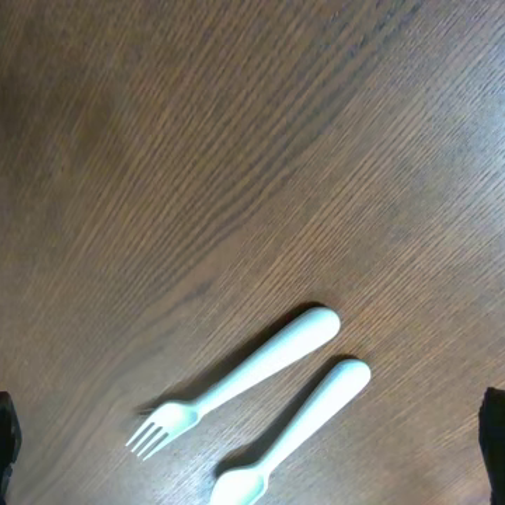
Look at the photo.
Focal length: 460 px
(1) Left or right: where is the white spoon at (x=348, y=373) relative to the jaws?
Solution: right
(2) Left or right: where is the fork at (x=312, y=330) relative to the jaws?
Solution: right
(3) What's the along-axis gap between the gripper tips and the white spoon at (x=348, y=373)?
Solution: 136 millimetres
(4) Measured only along the gripper's pointing direction, how far away from the fingertips is the fork at (x=312, y=330)?
Solution: 134 millimetres
